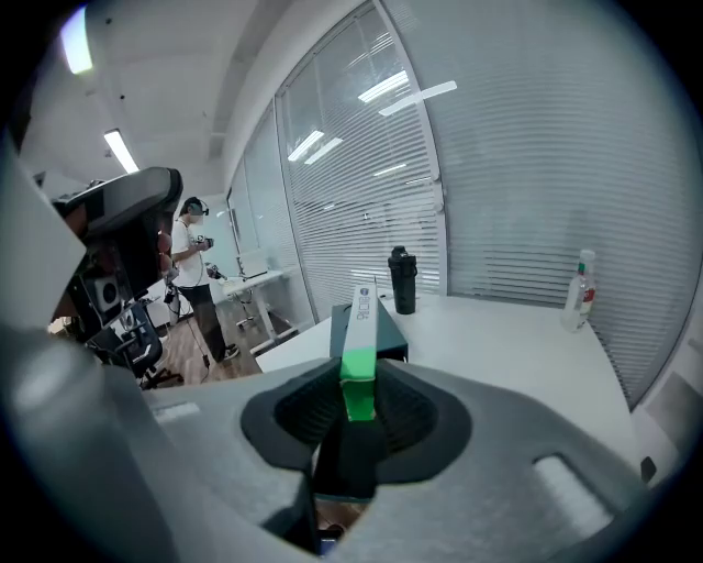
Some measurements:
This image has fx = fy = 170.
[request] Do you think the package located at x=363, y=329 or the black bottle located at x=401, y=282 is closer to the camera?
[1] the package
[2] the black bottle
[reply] 1
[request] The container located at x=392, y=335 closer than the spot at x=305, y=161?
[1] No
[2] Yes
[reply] 2
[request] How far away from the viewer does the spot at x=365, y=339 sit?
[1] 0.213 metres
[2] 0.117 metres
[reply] 2
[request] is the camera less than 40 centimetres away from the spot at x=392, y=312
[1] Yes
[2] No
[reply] 2
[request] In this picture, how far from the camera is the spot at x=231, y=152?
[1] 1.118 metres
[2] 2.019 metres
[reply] 2
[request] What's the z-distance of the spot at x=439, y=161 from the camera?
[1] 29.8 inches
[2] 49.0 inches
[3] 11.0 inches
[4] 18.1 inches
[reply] 4
